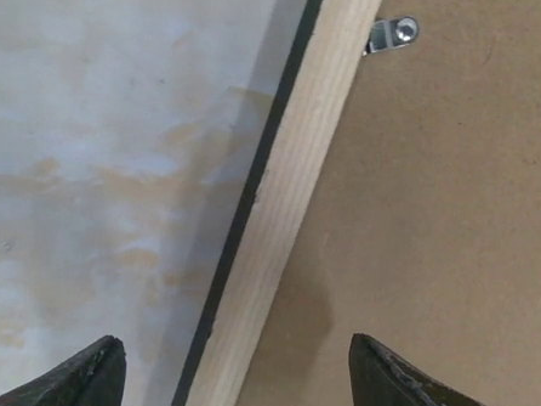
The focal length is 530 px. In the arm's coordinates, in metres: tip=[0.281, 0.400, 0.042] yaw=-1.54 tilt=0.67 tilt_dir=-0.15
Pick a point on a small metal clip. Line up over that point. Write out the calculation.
Small metal clip: pixel (394, 32)
Spot straight below the gripper: (232, 332)
Gap right in the image ≈ 0.045 m
Gap up in the image ≈ 0.086 m
Image right, in the arm's axes = (cos(yaw), sin(yaw)) = (cos(-1.54), sin(-1.54)) = (0.031, -1.000)
Image up, in the arm's axes = (-sin(yaw), cos(yaw)) = (1.000, 0.031)
Move = gap right × image right + gap up × image up = 0.045 × (0.031, -1.000) + 0.086 × (1.000, 0.031) = (0.087, -0.042) m
Target = tip + move = (0.281, 0.400) + (0.087, -0.042) = (0.368, 0.358) m
Distance to move = √(0.087² + (-0.042)²) = 0.097 m
Lined up before the move (within 0.02 m)? 0.097 ≥ 0.02, so no
